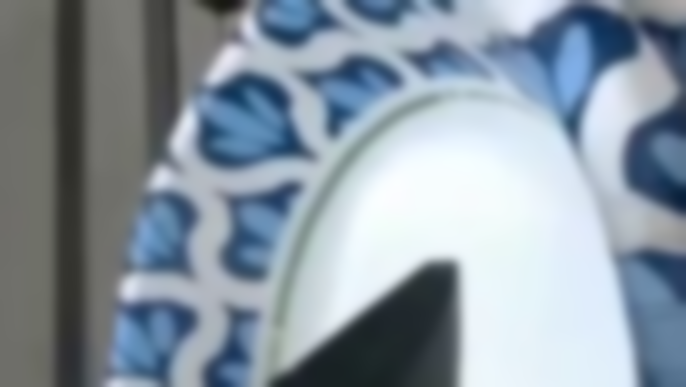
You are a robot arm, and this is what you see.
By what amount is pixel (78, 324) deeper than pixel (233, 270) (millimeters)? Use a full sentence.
The extra depth of pixel (78, 324) over pixel (233, 270) is 1476 mm.

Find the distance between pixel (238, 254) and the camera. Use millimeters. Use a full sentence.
The camera sees pixel (238, 254) at a depth of 230 mm.

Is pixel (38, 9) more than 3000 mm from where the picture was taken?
Nope.

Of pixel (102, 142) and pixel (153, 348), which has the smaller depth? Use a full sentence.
Between pixel (102, 142) and pixel (153, 348), the one closer to the camera is pixel (153, 348).

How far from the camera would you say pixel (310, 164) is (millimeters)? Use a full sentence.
The z-distance from the camera to pixel (310, 164) is 225 mm.

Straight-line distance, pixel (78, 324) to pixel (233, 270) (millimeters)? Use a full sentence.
From pixel (78, 324) to pixel (233, 270) it is 1556 mm.

